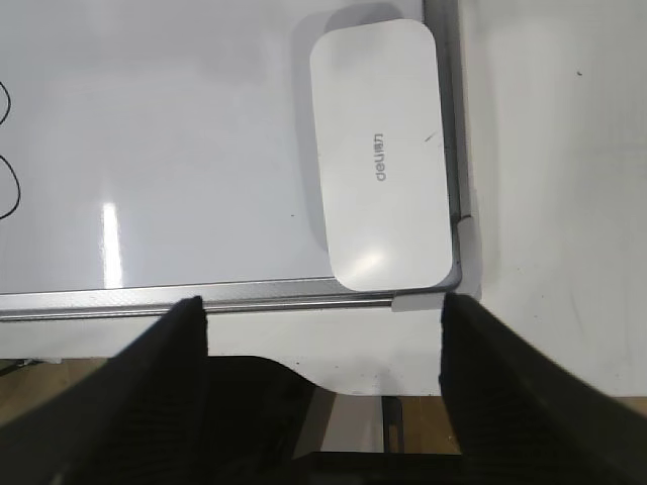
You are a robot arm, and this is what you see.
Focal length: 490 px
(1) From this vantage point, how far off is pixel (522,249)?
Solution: Its depth is about 28.1 cm.
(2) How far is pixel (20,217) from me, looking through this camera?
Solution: 31.6 cm from the camera.
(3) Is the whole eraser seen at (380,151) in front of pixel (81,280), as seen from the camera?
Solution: yep
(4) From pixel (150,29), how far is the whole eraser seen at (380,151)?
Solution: I get 15.8 cm.
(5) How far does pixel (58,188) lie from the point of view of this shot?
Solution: Approximately 31.1 cm.
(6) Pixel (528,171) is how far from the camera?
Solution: About 27.6 cm from the camera.
